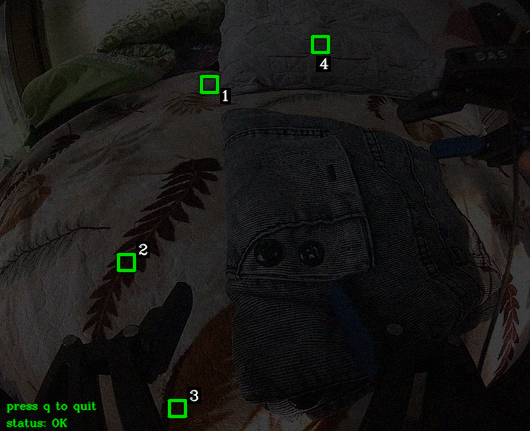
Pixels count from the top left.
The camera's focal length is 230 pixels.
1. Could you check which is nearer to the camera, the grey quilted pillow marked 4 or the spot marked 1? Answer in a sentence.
I'd say the grey quilted pillow marked 4.
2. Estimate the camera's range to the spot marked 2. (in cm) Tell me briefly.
15.5 cm or so.
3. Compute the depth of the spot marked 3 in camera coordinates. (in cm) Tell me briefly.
9.3 cm or so.
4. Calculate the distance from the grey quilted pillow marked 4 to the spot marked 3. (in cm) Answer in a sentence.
I get 60.0 cm.
